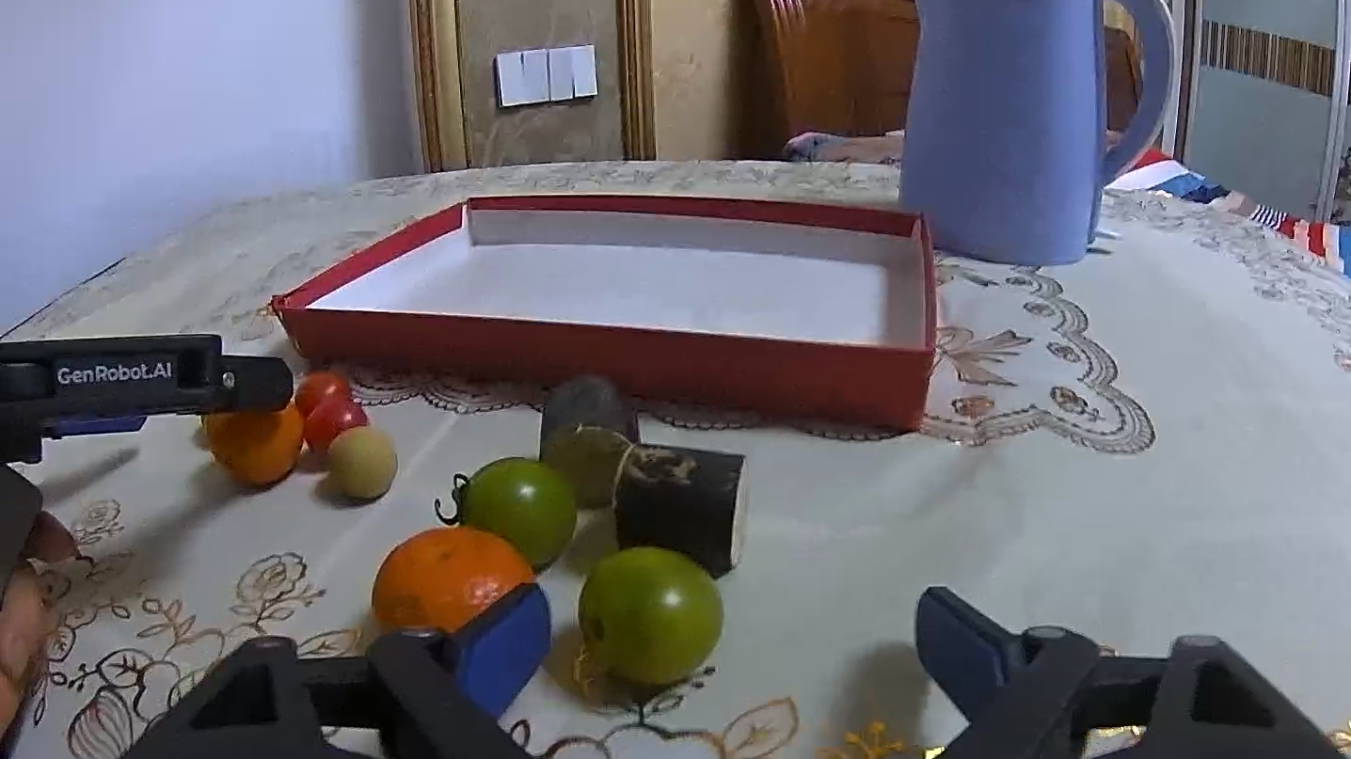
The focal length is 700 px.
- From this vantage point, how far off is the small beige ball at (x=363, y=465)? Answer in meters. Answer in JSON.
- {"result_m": 0.22}
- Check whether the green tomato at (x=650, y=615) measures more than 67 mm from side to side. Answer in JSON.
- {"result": false}
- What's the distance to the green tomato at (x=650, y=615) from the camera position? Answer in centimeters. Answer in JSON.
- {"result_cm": 15}
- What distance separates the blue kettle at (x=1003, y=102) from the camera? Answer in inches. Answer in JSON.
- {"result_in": 16}
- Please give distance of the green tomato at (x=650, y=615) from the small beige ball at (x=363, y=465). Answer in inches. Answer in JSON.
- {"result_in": 5}
